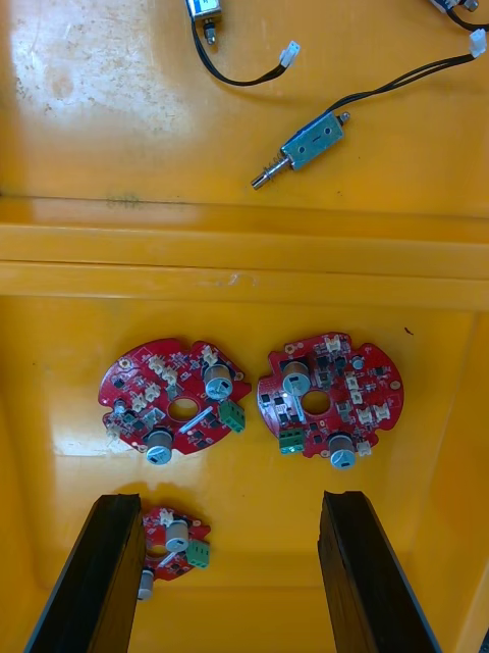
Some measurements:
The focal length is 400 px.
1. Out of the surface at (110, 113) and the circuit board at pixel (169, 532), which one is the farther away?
Looks like the circuit board at pixel (169, 532).
